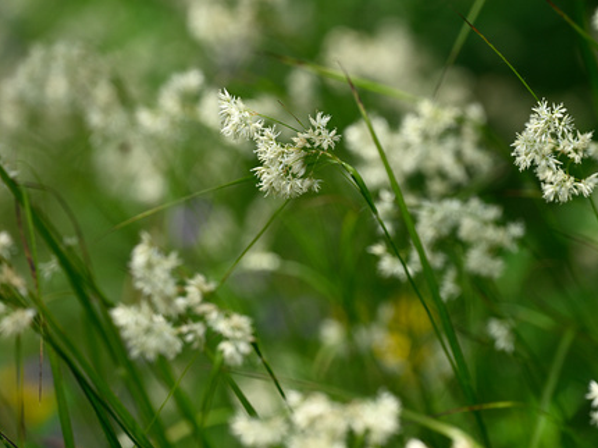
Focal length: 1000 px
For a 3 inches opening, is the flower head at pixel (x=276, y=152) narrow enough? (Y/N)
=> Y
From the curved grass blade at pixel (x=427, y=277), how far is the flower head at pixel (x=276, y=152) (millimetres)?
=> 60
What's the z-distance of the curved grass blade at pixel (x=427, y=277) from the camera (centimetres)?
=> 30.0
